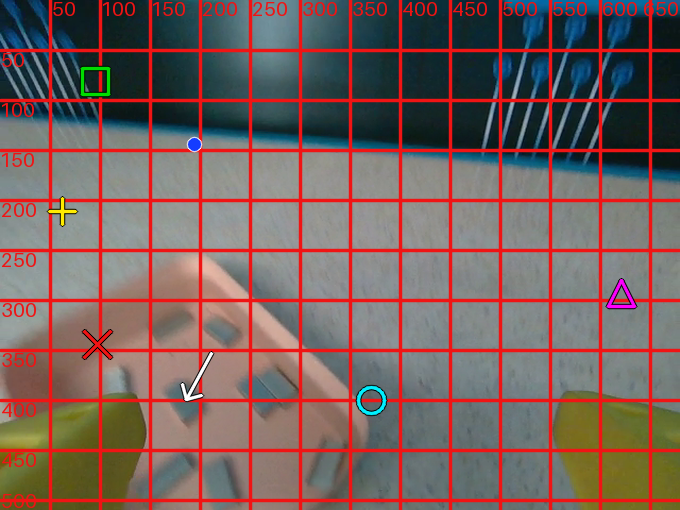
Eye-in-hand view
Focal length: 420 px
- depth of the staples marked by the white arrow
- 25.2 cm
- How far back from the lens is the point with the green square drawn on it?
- 52.3 cm
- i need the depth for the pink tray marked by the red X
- 26.9 cm
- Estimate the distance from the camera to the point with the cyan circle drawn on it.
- 25.3 cm
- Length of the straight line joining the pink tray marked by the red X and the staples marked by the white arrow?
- 7.3 cm
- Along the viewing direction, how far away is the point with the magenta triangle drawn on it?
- 30.9 cm
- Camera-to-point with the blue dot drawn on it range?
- 48.7 cm
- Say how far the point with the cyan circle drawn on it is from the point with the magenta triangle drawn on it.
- 21.0 cm
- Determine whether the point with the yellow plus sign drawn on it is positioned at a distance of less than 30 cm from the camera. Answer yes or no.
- no
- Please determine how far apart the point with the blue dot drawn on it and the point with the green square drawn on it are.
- 17.1 cm
